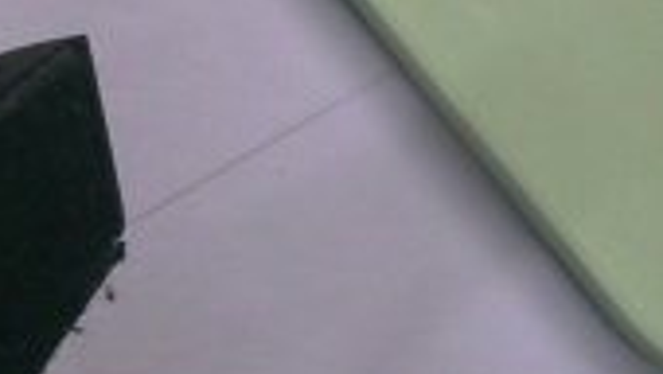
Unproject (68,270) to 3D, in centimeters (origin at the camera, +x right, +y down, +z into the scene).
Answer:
(-2.4, 0.8, 8.4)

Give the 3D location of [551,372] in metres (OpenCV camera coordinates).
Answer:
(0.047, 0.039, 0.176)

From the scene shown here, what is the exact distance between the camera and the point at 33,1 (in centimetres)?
20.1

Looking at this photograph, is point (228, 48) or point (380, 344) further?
point (228, 48)

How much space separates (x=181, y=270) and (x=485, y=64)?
8.4cm

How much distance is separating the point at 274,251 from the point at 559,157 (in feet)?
0.224

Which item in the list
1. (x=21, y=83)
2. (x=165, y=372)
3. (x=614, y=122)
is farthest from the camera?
(x=614, y=122)

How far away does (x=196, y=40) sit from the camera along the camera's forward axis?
0.660ft

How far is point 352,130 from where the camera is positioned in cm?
19.5

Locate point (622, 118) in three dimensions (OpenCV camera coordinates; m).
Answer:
(0.071, -0.017, 0.198)

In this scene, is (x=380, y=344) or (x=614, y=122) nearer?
(x=380, y=344)

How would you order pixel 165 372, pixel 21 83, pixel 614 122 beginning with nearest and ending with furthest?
pixel 21 83 → pixel 165 372 → pixel 614 122

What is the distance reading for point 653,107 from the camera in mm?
200

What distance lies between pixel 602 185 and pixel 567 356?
0.134 feet

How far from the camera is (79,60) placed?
85mm

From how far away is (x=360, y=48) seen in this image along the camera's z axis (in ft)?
0.670

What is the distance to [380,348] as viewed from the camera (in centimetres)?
17.6

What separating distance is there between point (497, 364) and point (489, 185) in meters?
0.041

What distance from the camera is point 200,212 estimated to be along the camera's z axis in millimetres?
185

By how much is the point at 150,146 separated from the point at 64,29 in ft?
0.114

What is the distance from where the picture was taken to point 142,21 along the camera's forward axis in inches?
7.96

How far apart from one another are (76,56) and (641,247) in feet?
0.461
